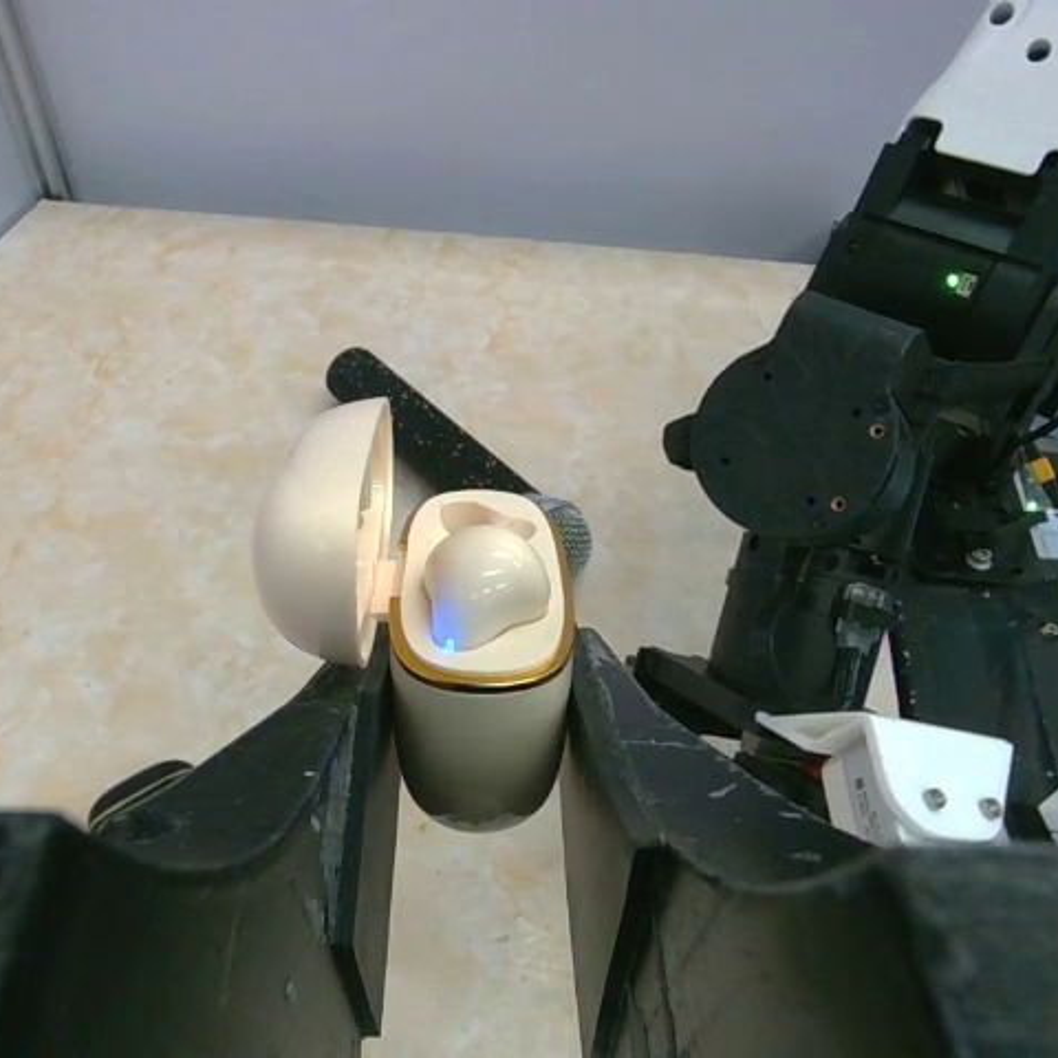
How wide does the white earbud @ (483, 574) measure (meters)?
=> about 0.014 m
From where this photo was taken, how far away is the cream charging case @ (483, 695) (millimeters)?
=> about 105 mm
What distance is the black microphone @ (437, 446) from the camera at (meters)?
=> about 0.571 m
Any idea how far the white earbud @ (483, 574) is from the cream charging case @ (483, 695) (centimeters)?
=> about 1.4 cm
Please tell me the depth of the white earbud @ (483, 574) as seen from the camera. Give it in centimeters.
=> about 11.0 cm
